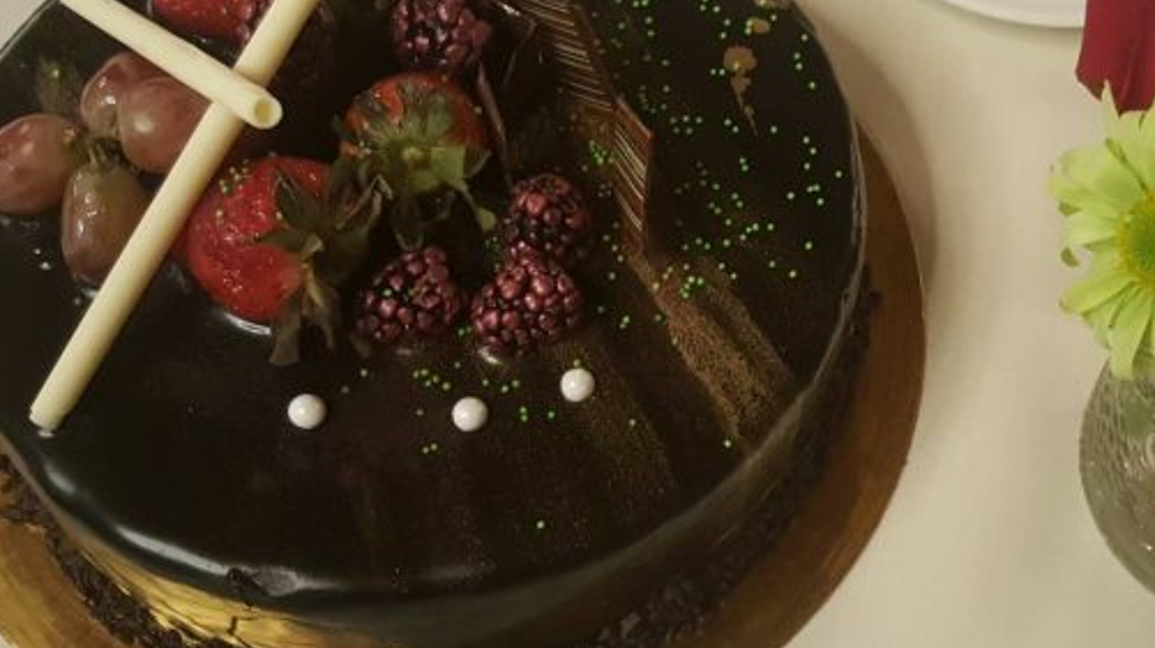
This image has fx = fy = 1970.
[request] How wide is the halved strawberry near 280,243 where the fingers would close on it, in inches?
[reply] ~1.5 inches
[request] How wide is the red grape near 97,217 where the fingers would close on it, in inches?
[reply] ~0.7 inches
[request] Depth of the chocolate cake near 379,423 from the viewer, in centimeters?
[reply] ~44.1 centimeters
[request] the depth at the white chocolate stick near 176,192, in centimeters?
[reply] ~43.8 centimeters
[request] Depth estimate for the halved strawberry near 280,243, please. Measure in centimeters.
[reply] ~42.7 centimeters
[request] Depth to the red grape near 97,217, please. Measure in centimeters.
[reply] ~44.5 centimeters
